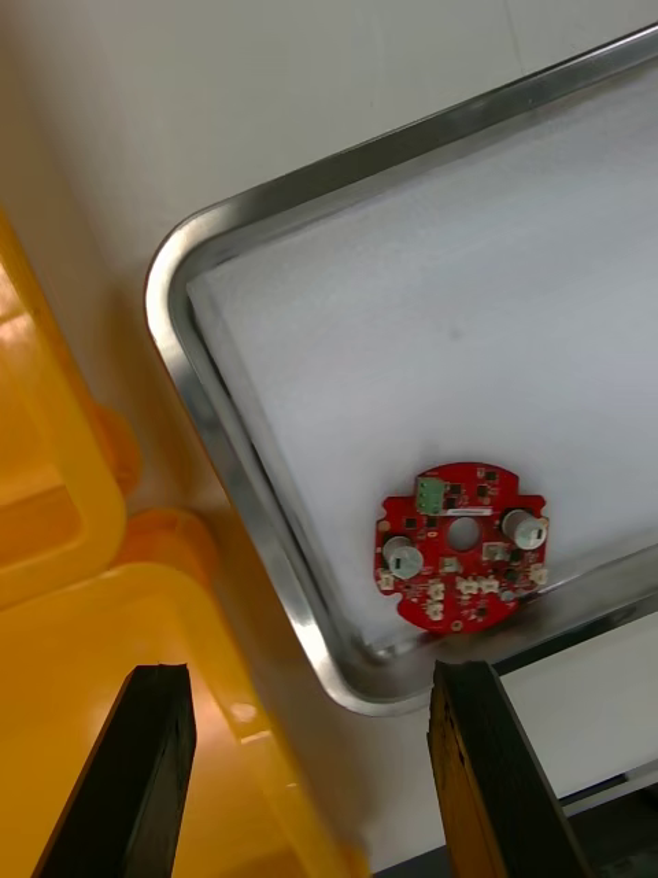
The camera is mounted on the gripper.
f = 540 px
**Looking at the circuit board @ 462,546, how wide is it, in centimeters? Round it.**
My estimate is 9 centimeters.

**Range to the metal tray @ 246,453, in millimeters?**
Close to 241 millimeters.

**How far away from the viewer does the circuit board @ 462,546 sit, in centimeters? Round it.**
About 28 centimeters.

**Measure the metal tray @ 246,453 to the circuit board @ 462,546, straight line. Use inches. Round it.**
Roughly 5 inches.

